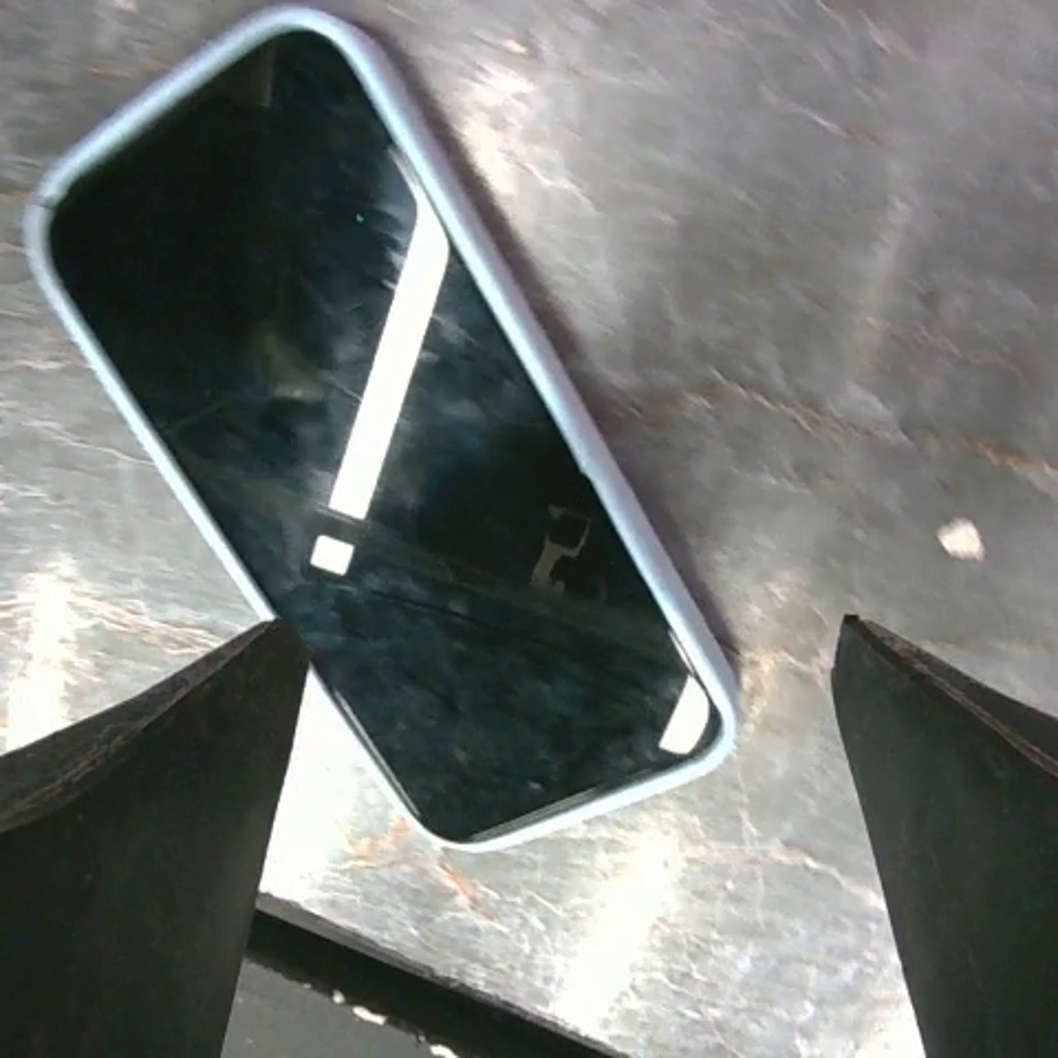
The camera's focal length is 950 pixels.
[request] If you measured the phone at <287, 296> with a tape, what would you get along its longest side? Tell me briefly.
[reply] The maximum extent of the phone at <287, 296> is roughly 6.0 inches.
